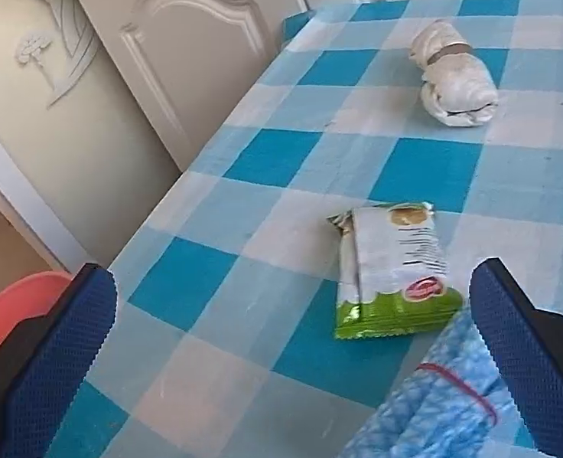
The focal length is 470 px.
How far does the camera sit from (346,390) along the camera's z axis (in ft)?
0.65

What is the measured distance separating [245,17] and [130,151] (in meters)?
0.46

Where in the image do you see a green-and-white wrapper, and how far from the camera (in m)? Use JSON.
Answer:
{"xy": [394, 268], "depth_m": 0.204}

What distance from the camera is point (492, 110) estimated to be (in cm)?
26.3

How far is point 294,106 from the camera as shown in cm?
36.4

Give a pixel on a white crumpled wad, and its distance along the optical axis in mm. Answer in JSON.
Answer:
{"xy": [455, 84], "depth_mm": 256}

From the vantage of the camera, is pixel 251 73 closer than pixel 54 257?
Yes

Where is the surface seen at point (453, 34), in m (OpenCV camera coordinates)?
(0.120, -0.132, 0.292)

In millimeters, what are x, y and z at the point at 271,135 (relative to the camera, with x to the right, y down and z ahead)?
(-7, -70, 346)

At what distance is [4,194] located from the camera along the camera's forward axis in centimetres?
67.2

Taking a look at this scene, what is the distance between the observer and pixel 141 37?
656 millimetres

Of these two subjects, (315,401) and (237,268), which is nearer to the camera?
(315,401)

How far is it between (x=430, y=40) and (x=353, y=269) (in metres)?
0.18

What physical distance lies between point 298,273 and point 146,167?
0.76 metres

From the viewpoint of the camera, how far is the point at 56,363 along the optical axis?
0.278 feet

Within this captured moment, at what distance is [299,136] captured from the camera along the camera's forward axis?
0.33m

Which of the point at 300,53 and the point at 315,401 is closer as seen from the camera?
the point at 315,401

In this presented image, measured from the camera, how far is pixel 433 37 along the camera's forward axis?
296 mm

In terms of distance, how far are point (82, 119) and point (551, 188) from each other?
31.28 inches
